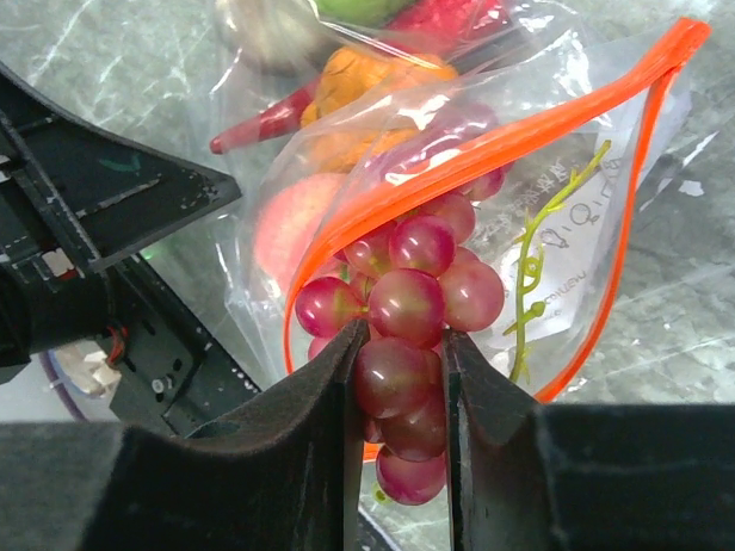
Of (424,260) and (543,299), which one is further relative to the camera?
(543,299)

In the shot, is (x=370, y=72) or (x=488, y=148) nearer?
(x=488, y=148)

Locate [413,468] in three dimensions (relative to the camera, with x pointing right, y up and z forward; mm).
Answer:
(12, -48, 130)

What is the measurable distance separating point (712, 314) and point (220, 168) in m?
0.278

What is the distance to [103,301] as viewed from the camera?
373mm

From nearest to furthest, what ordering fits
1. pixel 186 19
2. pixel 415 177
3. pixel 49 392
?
1. pixel 415 177
2. pixel 186 19
3. pixel 49 392

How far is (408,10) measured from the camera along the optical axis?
21.9cm

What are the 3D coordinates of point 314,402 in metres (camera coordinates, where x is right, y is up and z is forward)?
(-0.008, -0.021, 0.086)

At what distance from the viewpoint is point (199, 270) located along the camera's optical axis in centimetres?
35.5

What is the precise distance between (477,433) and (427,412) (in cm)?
5.4

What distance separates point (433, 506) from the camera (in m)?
0.295

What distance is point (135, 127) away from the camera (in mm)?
360

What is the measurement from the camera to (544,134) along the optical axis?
12.9cm

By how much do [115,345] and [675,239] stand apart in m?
0.367

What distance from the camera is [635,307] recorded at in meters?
0.218

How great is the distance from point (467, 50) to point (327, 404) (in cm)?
17.1

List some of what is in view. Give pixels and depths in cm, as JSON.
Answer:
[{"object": "dark red grapes", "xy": [408, 305], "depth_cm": 12.6}]

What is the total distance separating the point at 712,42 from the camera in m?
0.184
